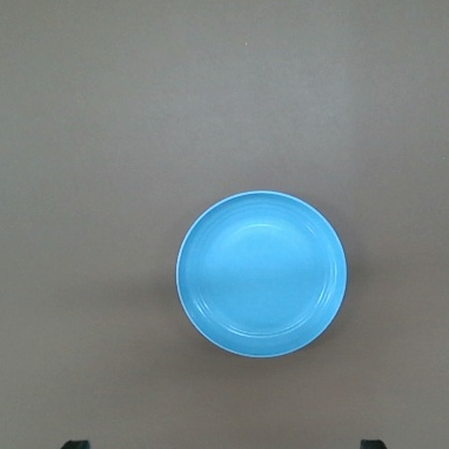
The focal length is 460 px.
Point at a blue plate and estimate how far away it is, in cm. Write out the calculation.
Pixel: (260, 267)
Opposite edges: (176, 274), (346, 274)
Size in pixels = 346 - 176 = 170 px
Actual size ≈ 19.6 cm
Distance from the camera = focal length · actual size / size in pixels = 460 · 19.6 / 170 = 53.0 cm
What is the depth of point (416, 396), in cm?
58.8
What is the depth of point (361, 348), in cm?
57.3
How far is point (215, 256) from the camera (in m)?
0.541
